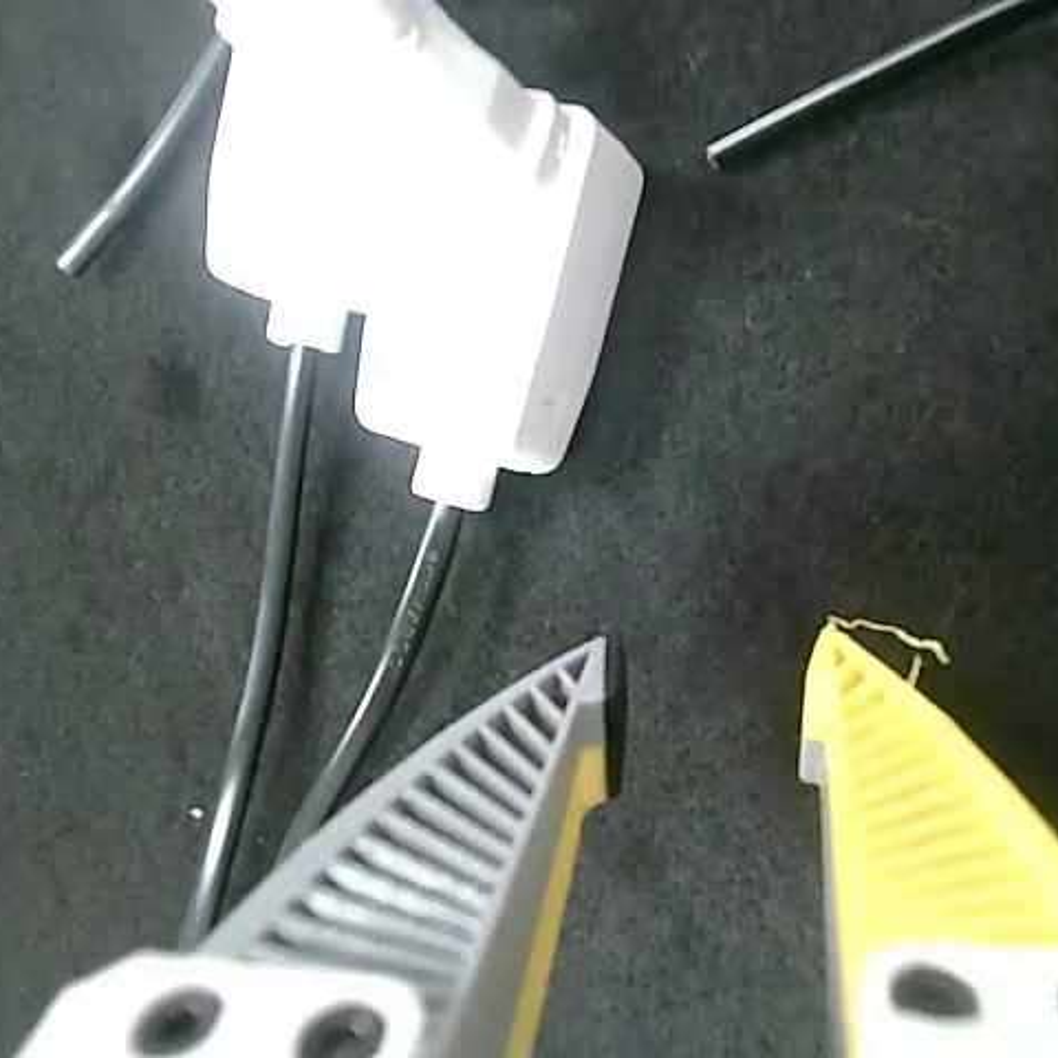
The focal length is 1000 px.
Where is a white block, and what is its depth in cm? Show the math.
Position in the image: (428, 221)
Edge pixels: (205, 246), (623, 262)
Apparent size = sqrt((623 - 205)^2 + (262 - 246)^2) = 418 px
Actual size: about 6.2 cm
Distance from the camera = focal length * actual size / apparent size = 1000 * 6.2 / 418 = 14.8 cm
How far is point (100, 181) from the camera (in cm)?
19.0
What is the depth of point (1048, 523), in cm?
12.7
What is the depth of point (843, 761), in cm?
10.6
